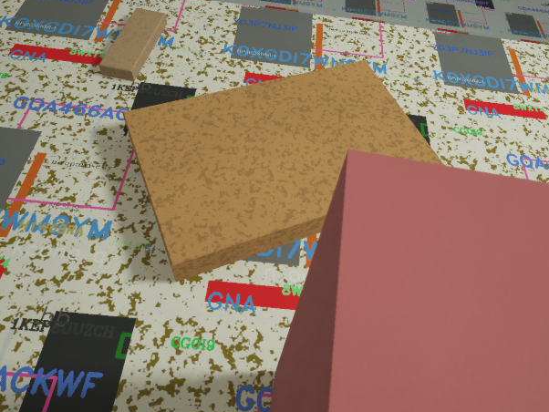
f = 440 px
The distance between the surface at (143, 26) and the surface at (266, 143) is 15.6 centimeters.
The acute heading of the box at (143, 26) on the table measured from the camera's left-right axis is 79°.
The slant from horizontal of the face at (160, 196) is 0°.
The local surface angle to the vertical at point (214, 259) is 0°.
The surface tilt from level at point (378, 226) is 0°.
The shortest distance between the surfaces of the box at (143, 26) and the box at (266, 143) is 4.9 centimeters.
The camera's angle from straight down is 33°.
